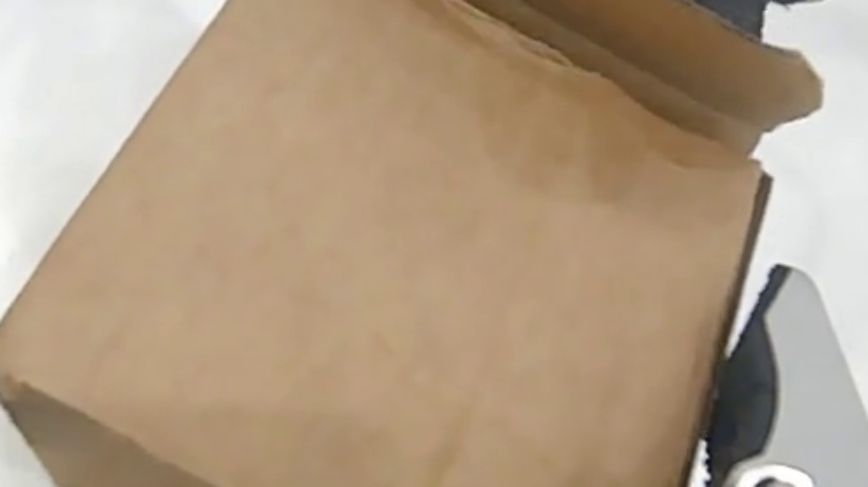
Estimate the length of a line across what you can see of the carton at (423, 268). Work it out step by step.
Actual size: about 8.0 cm
Opposite edges: (148, 111), (703, 427)
Size in pixels = sqrt((703 - 148)^2 + (427 - 111)^2) = 639 px
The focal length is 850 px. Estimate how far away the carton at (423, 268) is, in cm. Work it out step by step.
Depth = focal length * actual size / size in pixels = 850 * 8.0 / 639 = 10.6 cm
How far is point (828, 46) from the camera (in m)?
0.261
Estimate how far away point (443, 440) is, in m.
0.095
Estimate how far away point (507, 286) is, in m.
0.106
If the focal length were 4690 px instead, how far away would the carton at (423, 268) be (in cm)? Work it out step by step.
Depth = focal length * actual size / size in pixels = 4690 * 8.0 / 639 = 58.7 cm
